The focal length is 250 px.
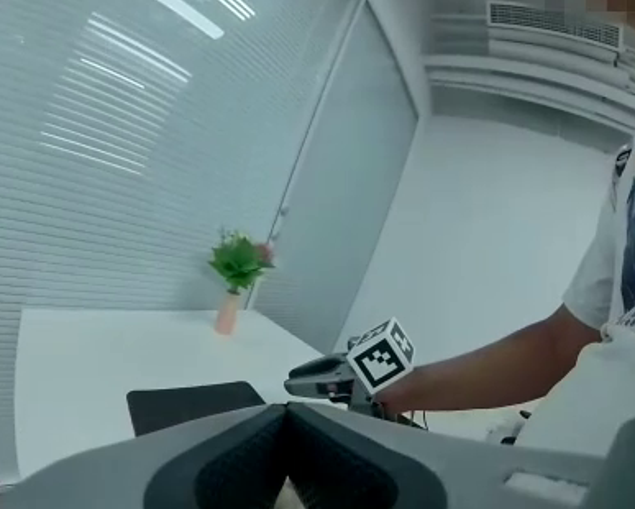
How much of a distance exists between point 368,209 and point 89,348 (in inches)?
63.57

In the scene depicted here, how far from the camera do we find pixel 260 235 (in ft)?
3.128

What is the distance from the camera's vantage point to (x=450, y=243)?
1.809 meters

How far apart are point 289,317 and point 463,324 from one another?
1.305 meters

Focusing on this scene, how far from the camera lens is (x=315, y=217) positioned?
1.228 metres

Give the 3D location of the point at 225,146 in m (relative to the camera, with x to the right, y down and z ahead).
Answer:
(-0.286, -0.349, 0.730)

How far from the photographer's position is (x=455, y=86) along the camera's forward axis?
1.790 m

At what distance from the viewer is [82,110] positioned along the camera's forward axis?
386 millimetres

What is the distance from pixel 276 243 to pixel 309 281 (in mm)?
385

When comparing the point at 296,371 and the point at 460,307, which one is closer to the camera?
the point at 296,371

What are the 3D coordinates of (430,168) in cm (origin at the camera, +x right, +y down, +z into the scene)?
(94.2, -71.8, 195.9)

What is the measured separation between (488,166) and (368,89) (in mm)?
1216

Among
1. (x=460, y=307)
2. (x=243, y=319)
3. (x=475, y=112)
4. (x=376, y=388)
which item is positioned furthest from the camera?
(x=475, y=112)

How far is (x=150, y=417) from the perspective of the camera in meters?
0.302

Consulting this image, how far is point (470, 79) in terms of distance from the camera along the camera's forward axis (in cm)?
166.7

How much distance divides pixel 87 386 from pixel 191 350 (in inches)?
10.76

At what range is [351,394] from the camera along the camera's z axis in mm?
331

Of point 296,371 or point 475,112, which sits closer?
point 296,371

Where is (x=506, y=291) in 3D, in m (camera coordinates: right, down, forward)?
(1.389, 0.245, 1.603)

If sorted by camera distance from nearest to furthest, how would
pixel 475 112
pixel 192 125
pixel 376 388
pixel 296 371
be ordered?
pixel 376 388 → pixel 296 371 → pixel 192 125 → pixel 475 112

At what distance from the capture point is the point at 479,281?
5.539 ft

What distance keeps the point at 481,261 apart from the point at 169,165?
1.988 m
